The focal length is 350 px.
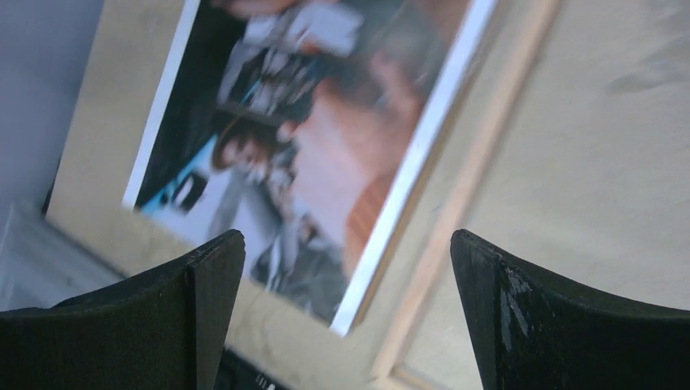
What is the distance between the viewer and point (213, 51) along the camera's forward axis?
36.2 cm

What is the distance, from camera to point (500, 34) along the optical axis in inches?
11.06

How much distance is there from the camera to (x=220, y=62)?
36.0cm

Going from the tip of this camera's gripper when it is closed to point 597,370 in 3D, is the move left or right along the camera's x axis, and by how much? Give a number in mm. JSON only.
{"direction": "right", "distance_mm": 46}

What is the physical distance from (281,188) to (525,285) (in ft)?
0.92

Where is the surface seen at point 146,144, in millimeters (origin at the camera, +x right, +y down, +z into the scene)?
(-232, -64, 395)

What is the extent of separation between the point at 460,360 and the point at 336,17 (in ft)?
1.06

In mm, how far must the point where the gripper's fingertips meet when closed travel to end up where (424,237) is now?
171

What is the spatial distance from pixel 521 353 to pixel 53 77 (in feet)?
1.93

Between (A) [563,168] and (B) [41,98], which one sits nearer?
(A) [563,168]

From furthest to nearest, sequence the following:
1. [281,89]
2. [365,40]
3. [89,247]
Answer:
1. [89,247]
2. [281,89]
3. [365,40]

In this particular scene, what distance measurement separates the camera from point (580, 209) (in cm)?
26.9

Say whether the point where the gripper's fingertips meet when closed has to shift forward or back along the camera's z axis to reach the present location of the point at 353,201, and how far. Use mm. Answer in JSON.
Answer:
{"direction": "forward", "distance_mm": 170}

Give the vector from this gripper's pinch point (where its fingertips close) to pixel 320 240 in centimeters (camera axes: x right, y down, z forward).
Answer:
(-2.8, 2.1, 18.2)

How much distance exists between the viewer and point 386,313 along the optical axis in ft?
1.05

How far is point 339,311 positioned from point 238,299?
0.382ft

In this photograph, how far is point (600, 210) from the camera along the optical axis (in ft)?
0.87

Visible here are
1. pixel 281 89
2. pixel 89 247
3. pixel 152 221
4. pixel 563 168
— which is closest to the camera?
pixel 563 168

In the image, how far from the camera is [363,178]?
1.039 ft

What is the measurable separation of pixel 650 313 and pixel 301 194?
293 millimetres

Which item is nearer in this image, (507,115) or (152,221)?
(507,115)

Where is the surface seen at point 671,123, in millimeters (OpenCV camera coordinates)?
(228, -55, 249)

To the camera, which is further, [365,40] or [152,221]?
[152,221]

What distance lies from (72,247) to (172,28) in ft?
0.99

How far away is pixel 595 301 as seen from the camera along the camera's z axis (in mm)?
75

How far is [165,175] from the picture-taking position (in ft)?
1.27

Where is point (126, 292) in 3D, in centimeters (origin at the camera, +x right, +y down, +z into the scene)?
(-5.2, 2.1, 8.1)
